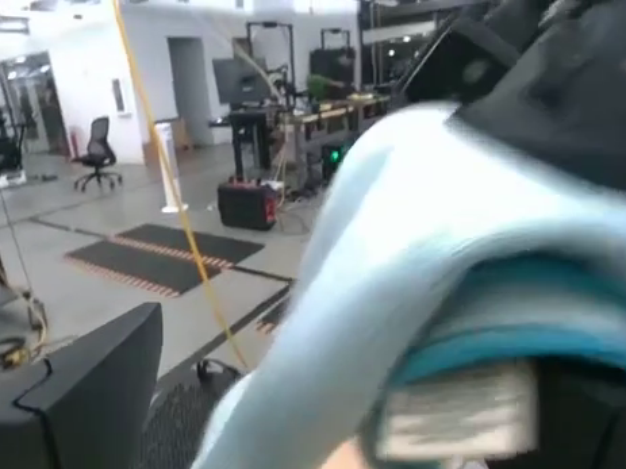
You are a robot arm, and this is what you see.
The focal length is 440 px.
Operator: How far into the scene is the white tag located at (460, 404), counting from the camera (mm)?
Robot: 77mm
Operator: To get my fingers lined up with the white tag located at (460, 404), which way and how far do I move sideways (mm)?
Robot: 26mm to the right
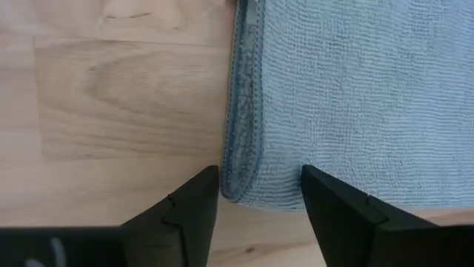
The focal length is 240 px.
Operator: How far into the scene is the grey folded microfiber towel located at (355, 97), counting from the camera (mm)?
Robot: 120mm
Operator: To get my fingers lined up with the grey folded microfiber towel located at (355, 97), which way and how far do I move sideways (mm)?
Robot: 48mm to the right
